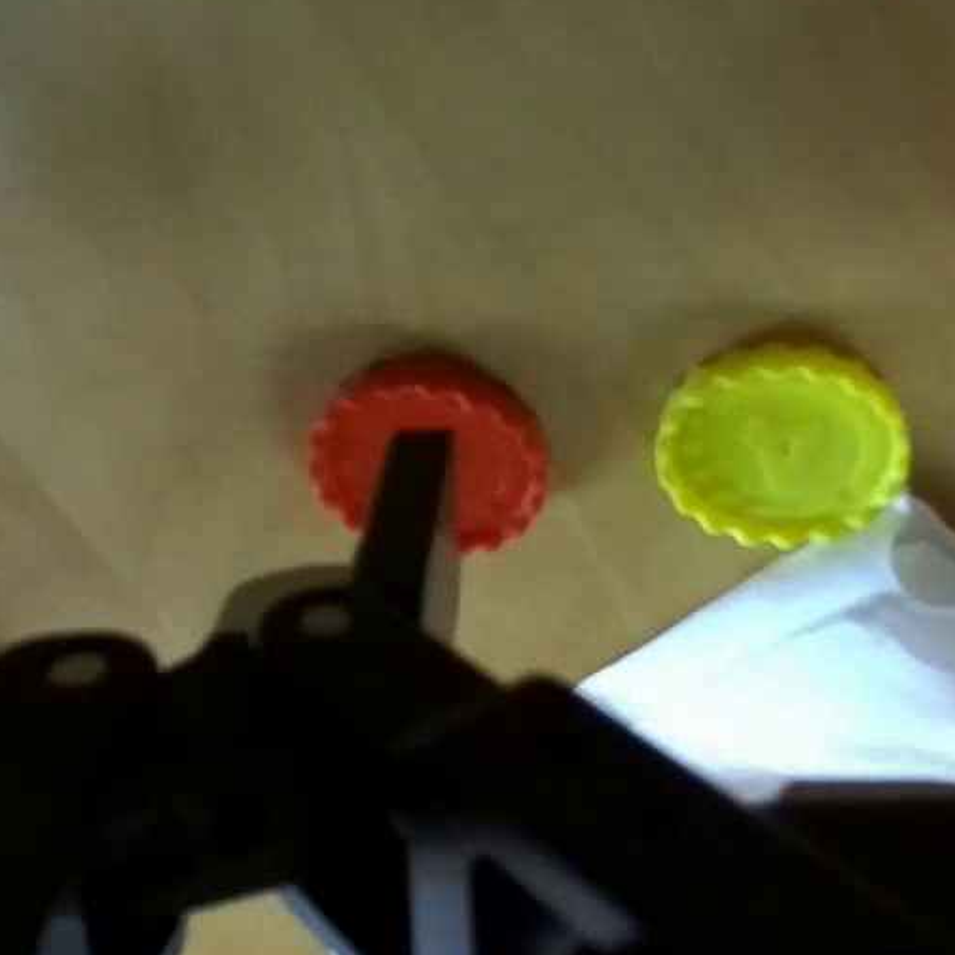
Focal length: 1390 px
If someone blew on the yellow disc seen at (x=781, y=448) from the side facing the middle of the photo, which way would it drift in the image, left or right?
right

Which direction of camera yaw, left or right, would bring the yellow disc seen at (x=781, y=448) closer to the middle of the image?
right

